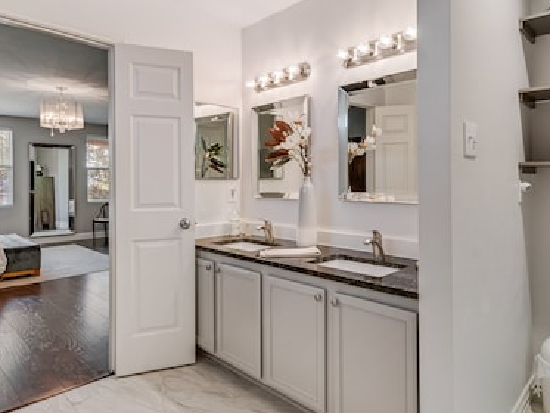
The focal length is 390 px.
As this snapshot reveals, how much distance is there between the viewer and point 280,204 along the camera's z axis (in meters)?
2.96

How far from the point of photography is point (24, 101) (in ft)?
20.2

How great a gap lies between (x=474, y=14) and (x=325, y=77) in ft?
4.18

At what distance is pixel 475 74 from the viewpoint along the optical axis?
1.39 metres

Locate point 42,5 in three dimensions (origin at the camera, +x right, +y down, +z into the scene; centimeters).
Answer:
(-134, -118, 233)

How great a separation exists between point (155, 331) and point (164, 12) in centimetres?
222

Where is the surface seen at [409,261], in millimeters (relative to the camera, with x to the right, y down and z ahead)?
(740, 296, 2076)

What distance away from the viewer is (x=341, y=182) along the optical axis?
2.47m

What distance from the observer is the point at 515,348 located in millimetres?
1845

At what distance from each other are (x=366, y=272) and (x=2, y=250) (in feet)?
15.3

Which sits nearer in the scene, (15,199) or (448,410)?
(448,410)

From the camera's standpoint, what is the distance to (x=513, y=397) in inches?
72.6

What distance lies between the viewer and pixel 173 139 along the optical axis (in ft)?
8.83

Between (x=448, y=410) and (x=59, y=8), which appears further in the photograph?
(x=59, y=8)

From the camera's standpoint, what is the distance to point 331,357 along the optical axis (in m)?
1.87

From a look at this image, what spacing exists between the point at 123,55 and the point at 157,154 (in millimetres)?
653

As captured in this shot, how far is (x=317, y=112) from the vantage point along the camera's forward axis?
263 centimetres

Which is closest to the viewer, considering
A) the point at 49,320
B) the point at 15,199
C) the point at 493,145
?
the point at 493,145

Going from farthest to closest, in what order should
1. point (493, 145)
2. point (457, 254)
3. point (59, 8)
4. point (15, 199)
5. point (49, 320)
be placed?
point (15, 199), point (49, 320), point (59, 8), point (493, 145), point (457, 254)

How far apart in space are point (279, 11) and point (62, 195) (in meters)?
6.83

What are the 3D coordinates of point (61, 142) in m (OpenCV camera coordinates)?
(-4.06, -1.27, 7.89)

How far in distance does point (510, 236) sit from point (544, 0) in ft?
4.34

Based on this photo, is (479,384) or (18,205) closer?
(479,384)
